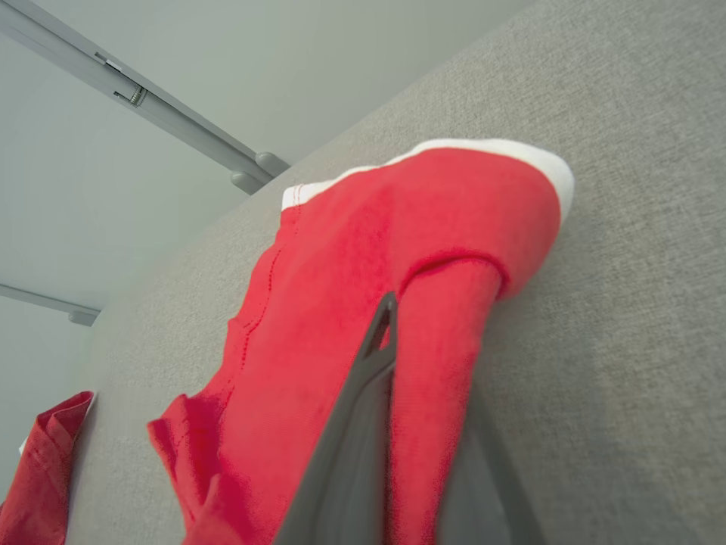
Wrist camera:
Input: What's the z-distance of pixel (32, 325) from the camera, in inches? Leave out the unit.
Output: 42.4
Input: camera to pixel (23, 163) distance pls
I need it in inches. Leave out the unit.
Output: 24.4
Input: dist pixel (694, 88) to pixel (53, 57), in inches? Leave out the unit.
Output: 25.4
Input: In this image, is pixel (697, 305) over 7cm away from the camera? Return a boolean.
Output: True
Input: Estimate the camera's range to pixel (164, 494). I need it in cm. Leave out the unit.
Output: 22.1
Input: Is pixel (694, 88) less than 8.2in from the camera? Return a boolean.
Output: True
